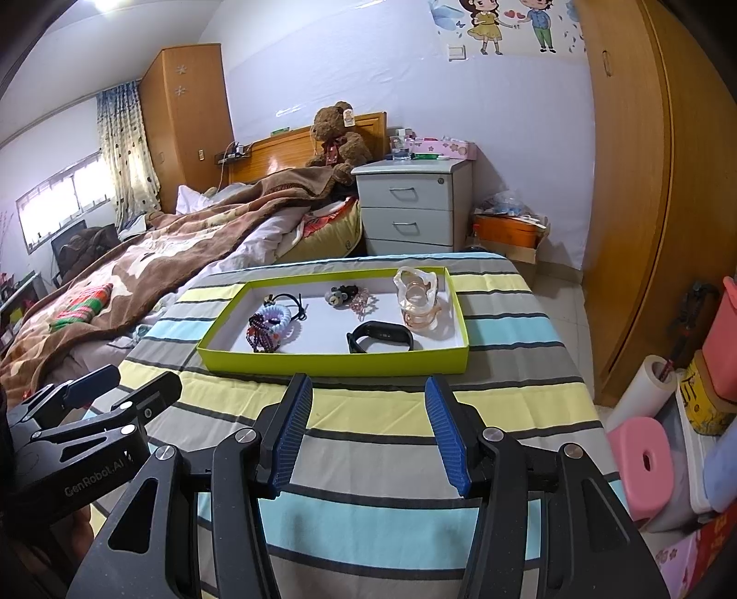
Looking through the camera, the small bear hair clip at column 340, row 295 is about 34.7 cm away.
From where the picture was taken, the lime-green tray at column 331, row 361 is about 24.5 cm away.
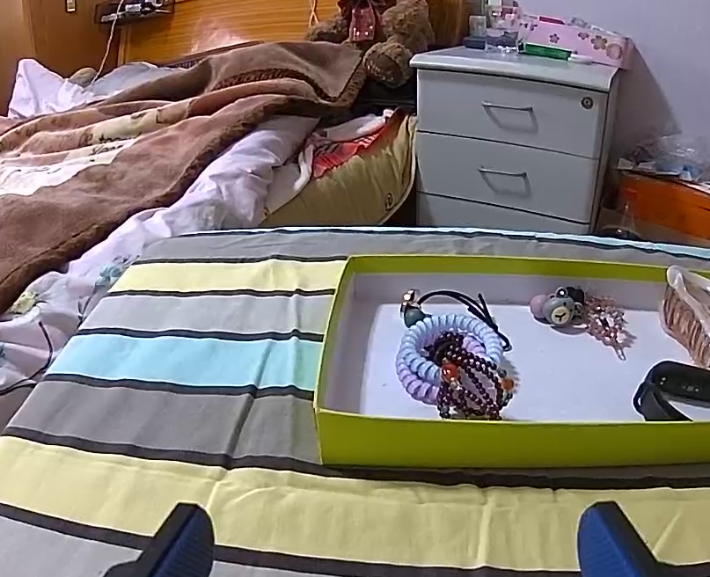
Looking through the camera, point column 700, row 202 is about 107.6 cm away.
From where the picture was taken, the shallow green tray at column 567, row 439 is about 21.8 cm away.
